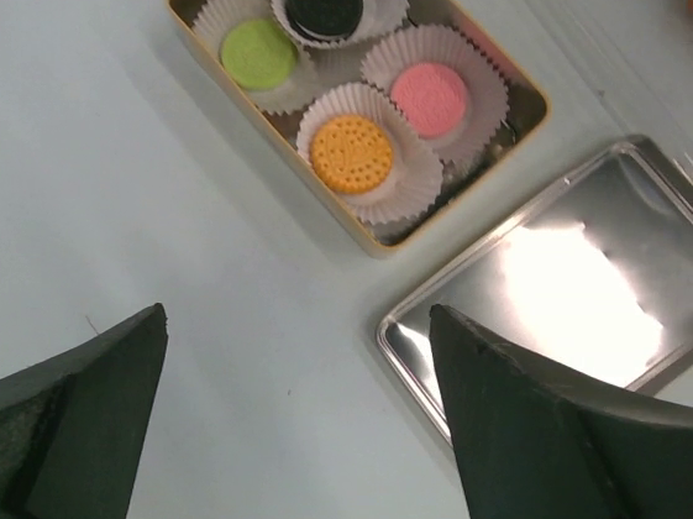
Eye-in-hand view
Someone behind the camera is looking at the orange cookie at <351, 150>. Which way should they turn their head to see the white paper cup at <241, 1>, left or right?
=> Left
With y pointing up, when moving the mouse from the white paper cup to the pink cookie at <428, 92>, is the vertical offset positive or negative?
=> Negative
From the viewpoint of someone standing in front of the camera but facing away from the lens, on which side, right or left, does the pink cookie at <428, 92> sit relative to the white paper cup?
=> Right
If the photo is trimmed a little at a time from the bottom, which of the orange cookie at <351, 150> or the white paper cup gets cut off first?
=> The orange cookie
With x increasing rightward in the image, would sorting the list [the black cookie at <324, 5>, the pink cookie at <428, 92>] by descending x leave it unchanged?
=> No
